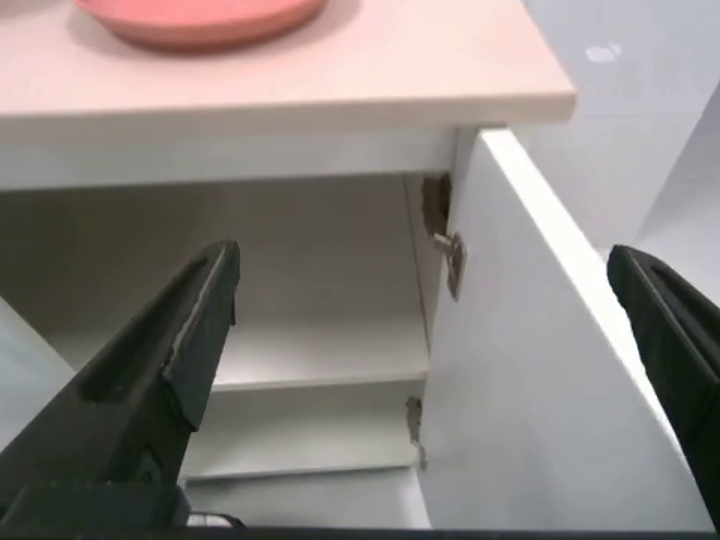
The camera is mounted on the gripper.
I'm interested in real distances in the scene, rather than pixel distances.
The spot at pixel (x=335, y=420) to the spot at pixel (x=98, y=276), how far? Answer in a sentence.

In the real scene, the spot at pixel (x=335, y=420) and the spot at pixel (x=98, y=276) are separated by 16.3 inches, point to point.

Camera distance of the spot at pixel (x=126, y=57)? Answer in a sentence.

The spot at pixel (x=126, y=57) lies at roughly 12.3 inches from the camera.

I want to know how far the spot at pixel (x=335, y=420) is from the camera. Answer in a sentence.

The spot at pixel (x=335, y=420) has a depth from the camera of 32.0 inches.

Work out whether the spot at pixel (x=98, y=276) or the spot at pixel (x=627, y=179) is the more distant one. Answer in a sentence.

Of the spot at pixel (x=98, y=276) and the spot at pixel (x=627, y=179), the one with the larger depth is the spot at pixel (x=627, y=179).

Can you tell if the spot at pixel (x=339, y=503) is closer to the camera than the spot at pixel (x=324, y=342)? Reply YES or NO.

NO

Distance, the spot at pixel (x=324, y=342) to the spot at pixel (x=108, y=429)? Answer in a sentence.

The spot at pixel (x=324, y=342) and the spot at pixel (x=108, y=429) sit about 20.7 inches from each other.

Depth of the spot at pixel (x=108, y=429) from the viewer? Answer in a sentence.

From the lens, the spot at pixel (x=108, y=429) is about 3.0 inches away.

